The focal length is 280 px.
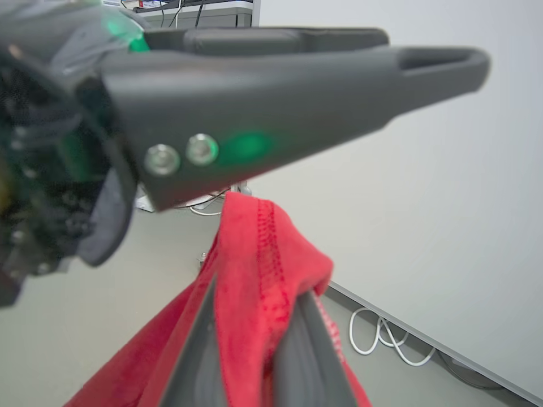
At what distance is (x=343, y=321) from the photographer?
0.765 m

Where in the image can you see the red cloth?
(255, 282)

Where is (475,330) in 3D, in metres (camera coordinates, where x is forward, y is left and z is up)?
(0.581, -0.428, -0.268)

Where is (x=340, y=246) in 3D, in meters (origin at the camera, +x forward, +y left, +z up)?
(0.736, -0.180, -0.113)

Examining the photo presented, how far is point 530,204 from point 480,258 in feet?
0.430

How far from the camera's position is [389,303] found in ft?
2.276

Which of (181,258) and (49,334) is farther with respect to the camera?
(181,258)

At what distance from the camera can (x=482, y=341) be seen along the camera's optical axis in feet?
1.895

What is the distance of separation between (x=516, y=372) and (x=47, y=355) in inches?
39.76

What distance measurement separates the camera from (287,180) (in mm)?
788

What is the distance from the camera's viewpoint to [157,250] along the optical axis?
0.958 meters

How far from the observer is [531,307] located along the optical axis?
1.654 ft

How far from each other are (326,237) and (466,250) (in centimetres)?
31.6

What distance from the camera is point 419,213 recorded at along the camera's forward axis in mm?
587

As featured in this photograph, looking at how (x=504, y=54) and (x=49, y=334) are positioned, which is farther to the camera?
(x=49, y=334)

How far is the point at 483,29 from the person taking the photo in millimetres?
434

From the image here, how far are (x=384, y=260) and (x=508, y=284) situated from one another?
231 millimetres
